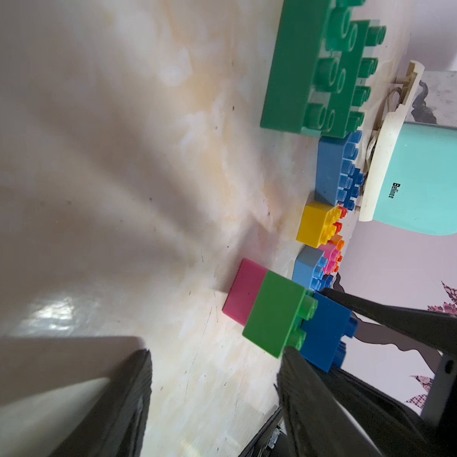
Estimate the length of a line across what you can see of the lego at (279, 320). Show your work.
True size ≈ 3.1 cm
Opposite edges: (267, 351), (295, 283)
Size in the image = √((295 - 267)² + (351 - 283)²) = 74 px
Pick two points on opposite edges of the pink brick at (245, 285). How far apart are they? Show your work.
True size ≈ 3.1 cm
Opposite edges: (232, 319), (255, 263)
Size in the image = √((255 - 232)² + (319 - 263)²) = 61 px
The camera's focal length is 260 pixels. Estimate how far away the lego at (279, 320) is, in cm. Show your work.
Depth = focal length × true size / size in the image = 260 × 3.1 / 74 = 10.9 cm
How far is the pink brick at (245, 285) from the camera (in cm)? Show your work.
Depth = focal length × true size / size in the image = 260 × 3.1 / 61 = 13.2 cm
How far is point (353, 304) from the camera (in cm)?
13.3
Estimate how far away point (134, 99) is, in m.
0.06
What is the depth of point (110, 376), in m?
0.08
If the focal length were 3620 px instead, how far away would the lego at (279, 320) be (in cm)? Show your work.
Depth = focal length × true size / size in the image = 3620 × 3.1 / 74 = 151.6 cm
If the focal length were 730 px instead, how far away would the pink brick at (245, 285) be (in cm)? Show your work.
Depth = focal length × true size / size in the image = 730 × 3.1 / 61 = 37.1 cm
